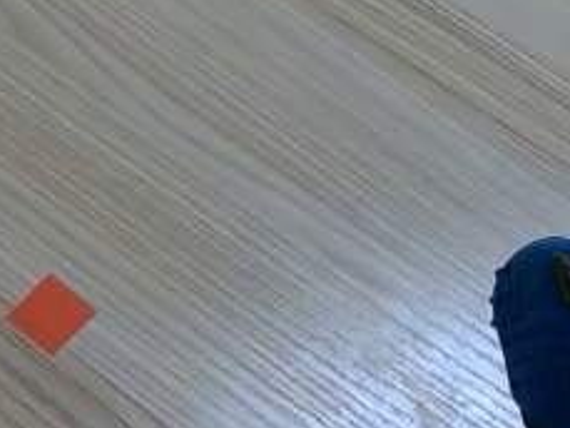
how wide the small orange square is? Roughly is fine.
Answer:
Maybe 2 centimeters.
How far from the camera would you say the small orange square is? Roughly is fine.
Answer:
Looks like 30 centimeters.
